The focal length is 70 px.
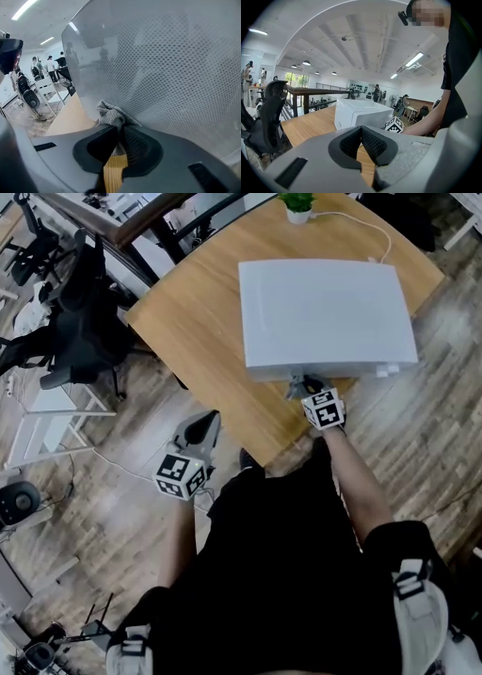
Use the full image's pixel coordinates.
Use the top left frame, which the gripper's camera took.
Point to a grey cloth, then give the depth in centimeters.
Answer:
[111, 115], 10.5 centimeters

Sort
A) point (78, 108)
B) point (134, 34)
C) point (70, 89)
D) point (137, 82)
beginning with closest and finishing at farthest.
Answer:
point (134, 34) → point (137, 82) → point (78, 108) → point (70, 89)

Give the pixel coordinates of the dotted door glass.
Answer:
(177,82)

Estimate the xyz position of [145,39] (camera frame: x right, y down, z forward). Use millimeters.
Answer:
(26, -58, 58)

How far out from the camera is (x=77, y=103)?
13.15 inches

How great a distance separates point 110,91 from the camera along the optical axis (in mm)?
113

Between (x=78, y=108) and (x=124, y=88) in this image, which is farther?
(x=78, y=108)

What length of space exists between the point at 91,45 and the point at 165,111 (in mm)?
144

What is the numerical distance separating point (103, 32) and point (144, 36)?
0.192 ft

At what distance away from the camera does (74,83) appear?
0.16 metres

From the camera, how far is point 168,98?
7.6cm

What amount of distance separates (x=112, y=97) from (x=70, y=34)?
0.472 feet

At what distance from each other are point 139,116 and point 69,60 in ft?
0.59

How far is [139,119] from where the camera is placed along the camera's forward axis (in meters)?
0.11

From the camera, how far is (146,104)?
0.316ft

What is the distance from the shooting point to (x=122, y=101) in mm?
111

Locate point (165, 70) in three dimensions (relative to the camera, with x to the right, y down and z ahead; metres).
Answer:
(0.048, -0.026, 0.064)

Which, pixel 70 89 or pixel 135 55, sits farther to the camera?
pixel 70 89

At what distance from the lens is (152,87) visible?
3.19 inches
